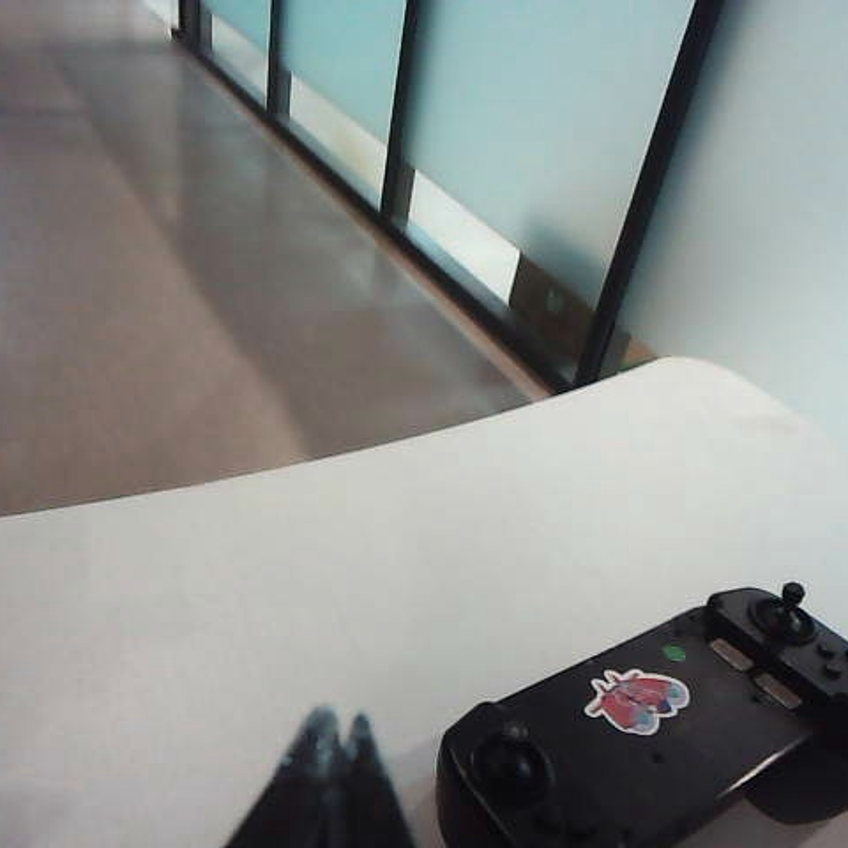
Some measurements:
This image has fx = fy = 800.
Question: need to line the fingers up with the remote control, which way, left or right?
Options: right | left
Answer: right

Question: Along the gripper's pointing direction, how far is the fingertip plane from the remote control?
Options: 0.073 meters | 0.173 meters | 0.112 meters | 0.267 meters
Answer: 0.173 meters

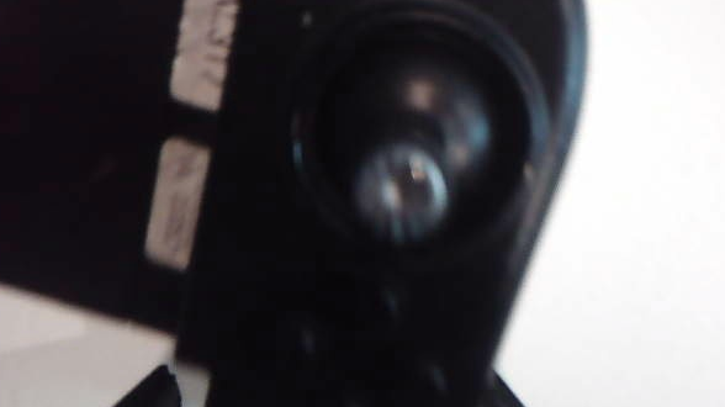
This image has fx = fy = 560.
Question: Along the gripper's pointing direction, how far is the fingertip plane from the remote near (263, 61) in m?
Answer: 0.009 meters.

